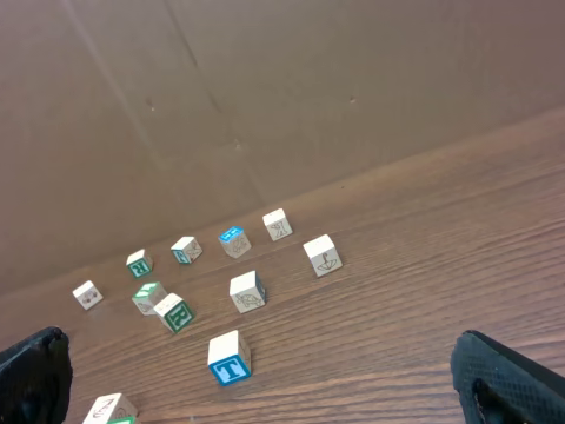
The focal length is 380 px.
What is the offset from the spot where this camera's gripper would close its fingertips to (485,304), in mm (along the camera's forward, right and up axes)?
(212, 164, -39)

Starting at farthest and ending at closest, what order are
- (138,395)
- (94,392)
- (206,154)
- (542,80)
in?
(206,154) > (542,80) > (94,392) > (138,395)

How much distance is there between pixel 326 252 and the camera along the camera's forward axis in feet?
1.34

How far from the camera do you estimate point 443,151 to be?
1.841 ft

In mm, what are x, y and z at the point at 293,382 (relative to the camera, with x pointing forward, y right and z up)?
(317, 9, -141)

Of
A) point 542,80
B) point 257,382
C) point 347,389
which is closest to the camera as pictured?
point 347,389

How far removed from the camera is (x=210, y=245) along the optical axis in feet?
1.99

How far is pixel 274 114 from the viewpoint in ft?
1.89

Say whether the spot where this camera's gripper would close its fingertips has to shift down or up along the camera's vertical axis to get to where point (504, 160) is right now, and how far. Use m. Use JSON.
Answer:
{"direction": "up", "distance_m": 0.097}

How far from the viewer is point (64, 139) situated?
2.093 ft

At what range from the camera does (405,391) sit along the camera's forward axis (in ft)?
0.89

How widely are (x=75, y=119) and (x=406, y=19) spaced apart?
1.725 feet

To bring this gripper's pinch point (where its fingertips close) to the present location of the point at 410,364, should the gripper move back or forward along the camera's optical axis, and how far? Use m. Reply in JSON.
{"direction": "forward", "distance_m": 0.193}

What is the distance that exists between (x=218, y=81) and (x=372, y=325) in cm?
40.8

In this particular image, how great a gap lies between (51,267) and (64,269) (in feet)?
0.10

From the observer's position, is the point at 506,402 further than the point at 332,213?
No

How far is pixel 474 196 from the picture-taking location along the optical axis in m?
0.44

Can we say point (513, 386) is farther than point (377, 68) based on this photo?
No

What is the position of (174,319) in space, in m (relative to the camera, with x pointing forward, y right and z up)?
(0.435, -0.124, -0.124)

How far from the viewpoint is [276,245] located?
1.713 ft

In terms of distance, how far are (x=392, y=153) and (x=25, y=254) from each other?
757 millimetres

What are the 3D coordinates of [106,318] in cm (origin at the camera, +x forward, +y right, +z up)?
(53.4, -25.1, -15.2)

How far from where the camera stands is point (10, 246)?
776 millimetres

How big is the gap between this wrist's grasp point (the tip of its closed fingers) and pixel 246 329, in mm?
317

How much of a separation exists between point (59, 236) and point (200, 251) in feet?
1.17

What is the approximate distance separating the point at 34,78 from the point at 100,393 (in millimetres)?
493
